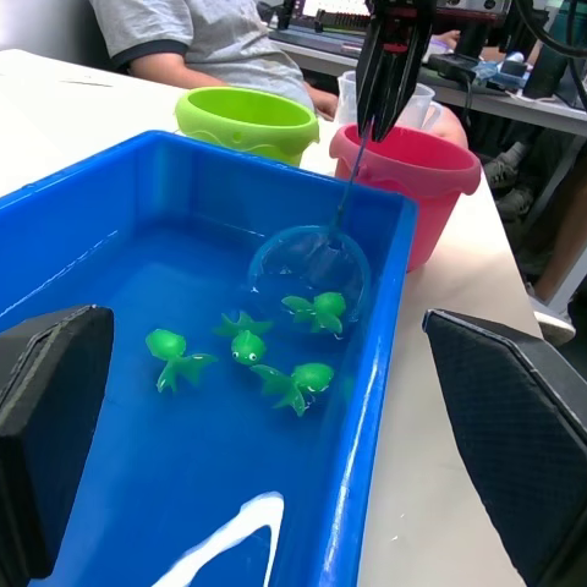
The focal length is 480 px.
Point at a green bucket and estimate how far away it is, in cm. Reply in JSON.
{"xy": [258, 135], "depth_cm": 34.6}
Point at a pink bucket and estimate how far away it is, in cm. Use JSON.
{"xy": [435, 171], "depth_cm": 32.1}
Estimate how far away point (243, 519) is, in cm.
18.7
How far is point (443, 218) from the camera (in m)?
0.35
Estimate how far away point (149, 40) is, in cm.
87.5
